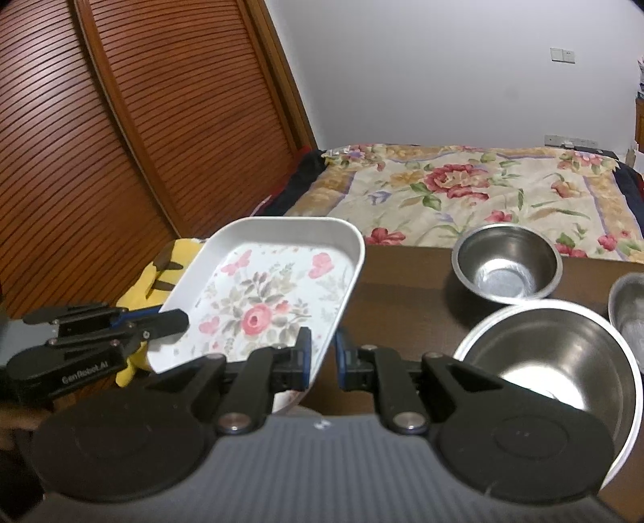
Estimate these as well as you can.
Operator: distance from camera to the spot at 306,177? Reply in plain English.
Robot: 1.211m from the camera.
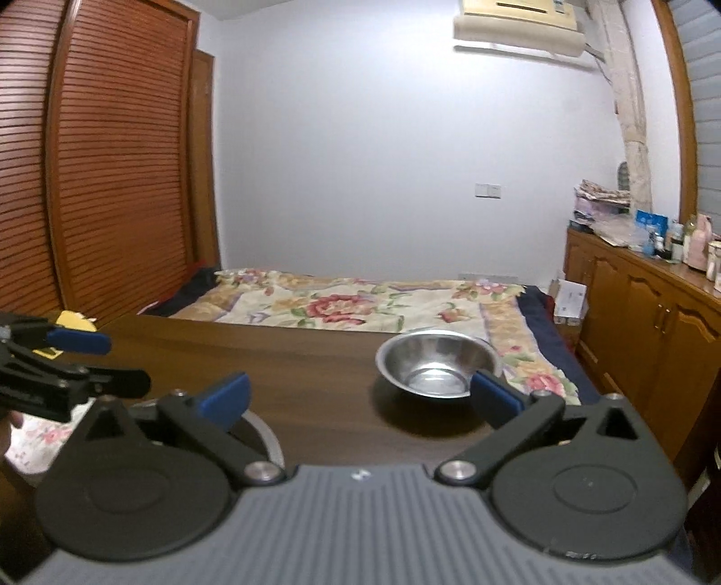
Operator: distance from camera to the spot at 524,268? Reply in plain English.
Robot: 2.027m from the camera.
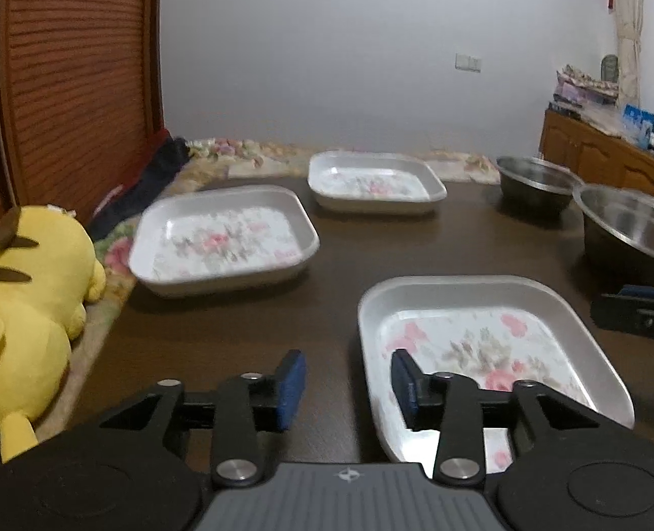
Operator: distance from camera to the spot at 480,362? Reply in plain English.
Robot: 0.203m from the camera.
